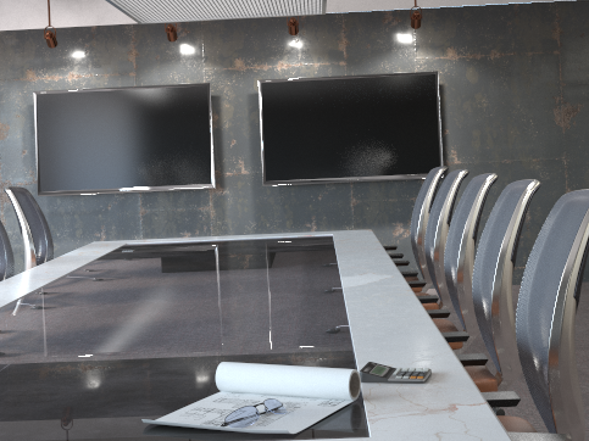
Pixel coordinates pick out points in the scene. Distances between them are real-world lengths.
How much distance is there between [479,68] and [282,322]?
6544 mm

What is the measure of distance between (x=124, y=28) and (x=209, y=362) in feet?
23.6

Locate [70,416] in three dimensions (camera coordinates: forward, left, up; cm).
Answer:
(248, 51, -44)

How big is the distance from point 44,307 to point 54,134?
224 inches

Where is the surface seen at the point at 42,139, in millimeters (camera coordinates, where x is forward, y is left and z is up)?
(9738, 2291, 735)

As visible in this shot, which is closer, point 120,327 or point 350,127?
point 120,327

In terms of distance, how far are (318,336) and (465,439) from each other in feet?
4.07

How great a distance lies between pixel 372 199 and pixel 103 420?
24.7 ft

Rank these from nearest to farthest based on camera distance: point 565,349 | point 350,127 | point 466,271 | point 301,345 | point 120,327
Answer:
point 565,349
point 301,345
point 120,327
point 466,271
point 350,127

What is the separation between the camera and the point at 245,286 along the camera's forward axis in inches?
183

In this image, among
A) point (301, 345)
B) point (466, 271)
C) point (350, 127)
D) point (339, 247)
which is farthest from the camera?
point (350, 127)

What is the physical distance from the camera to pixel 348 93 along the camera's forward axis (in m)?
9.65

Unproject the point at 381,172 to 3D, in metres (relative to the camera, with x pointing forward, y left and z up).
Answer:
(9.69, -0.77, 0.43)

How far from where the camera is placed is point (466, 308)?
4917mm

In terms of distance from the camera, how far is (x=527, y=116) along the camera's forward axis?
9755mm

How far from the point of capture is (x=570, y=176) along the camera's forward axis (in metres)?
9.79

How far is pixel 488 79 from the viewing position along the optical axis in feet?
32.0

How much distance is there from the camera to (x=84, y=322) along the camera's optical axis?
386cm

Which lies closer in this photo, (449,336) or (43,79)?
(449,336)

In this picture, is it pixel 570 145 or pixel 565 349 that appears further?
pixel 570 145

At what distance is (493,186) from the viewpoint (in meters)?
9.81

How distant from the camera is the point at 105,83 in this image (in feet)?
32.2

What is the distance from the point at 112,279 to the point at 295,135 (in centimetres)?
475
